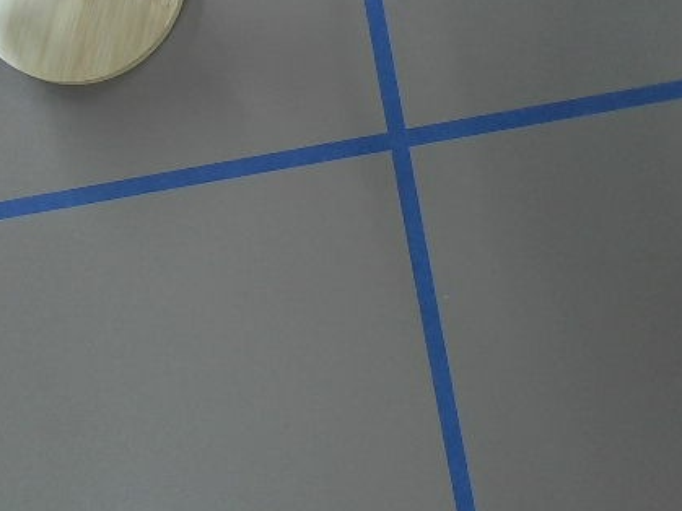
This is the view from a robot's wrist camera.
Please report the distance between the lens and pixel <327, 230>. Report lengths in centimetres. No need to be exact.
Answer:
42
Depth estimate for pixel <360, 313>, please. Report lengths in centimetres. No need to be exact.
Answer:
42
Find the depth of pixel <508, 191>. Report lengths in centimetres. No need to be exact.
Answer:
42
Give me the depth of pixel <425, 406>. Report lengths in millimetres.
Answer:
418
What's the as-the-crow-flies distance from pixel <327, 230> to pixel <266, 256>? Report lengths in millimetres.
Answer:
37
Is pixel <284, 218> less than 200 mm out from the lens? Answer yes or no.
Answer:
No
